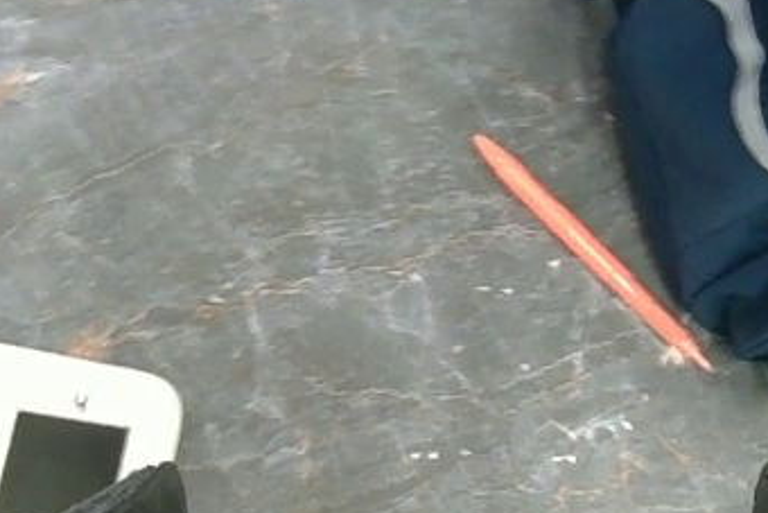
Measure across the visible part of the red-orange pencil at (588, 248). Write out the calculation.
True size ≈ 14.6 cm
Edge pixels: (476, 136), (709, 369)
Size in the image = √((709 - 476)² + (369 - 136)²) = 330 px
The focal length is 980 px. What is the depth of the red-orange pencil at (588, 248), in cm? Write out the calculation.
Depth = focal length × true size / size in the image = 980 × 14.6 / 330 = 43.4 cm
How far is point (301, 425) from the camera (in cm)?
37.0
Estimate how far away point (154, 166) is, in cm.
36.6
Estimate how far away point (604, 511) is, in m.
0.412
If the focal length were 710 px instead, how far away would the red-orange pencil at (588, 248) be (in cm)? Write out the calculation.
Depth = focal length × true size / size in the image = 710 × 14.6 / 330 = 31.4 cm
